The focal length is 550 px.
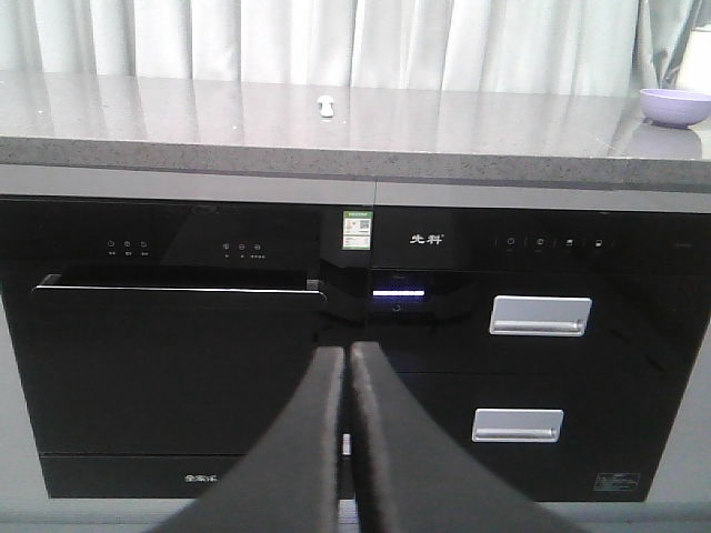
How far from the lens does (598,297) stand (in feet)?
3.057

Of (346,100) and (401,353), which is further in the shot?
(346,100)

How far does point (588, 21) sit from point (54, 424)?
1440 mm

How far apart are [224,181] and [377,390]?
76.1 centimetres

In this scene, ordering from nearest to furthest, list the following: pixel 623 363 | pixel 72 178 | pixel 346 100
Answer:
pixel 72 178, pixel 623 363, pixel 346 100

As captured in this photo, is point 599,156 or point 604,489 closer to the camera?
point 599,156

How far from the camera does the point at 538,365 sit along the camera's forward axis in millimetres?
988

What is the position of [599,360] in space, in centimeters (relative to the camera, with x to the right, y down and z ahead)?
(45.0, 20.1, 98.5)

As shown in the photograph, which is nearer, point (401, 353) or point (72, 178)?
point (72, 178)

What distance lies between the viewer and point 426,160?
0.811m

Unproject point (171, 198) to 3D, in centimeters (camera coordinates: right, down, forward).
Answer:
(-25.5, -7.1, 83.5)

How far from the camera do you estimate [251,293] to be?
0.879 m

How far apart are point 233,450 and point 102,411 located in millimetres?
243

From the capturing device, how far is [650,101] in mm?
1036

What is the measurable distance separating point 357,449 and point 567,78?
147.9 cm

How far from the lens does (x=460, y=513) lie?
0.063 m

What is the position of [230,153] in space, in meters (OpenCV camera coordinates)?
(-0.161, -0.132, 0.803)

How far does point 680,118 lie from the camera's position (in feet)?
3.329

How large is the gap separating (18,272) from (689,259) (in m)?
1.062

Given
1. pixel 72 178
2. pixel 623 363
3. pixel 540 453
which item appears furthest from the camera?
pixel 540 453

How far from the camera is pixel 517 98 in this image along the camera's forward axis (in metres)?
1.306

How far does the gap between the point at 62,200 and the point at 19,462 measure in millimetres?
540

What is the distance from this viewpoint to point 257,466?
7.4 cm
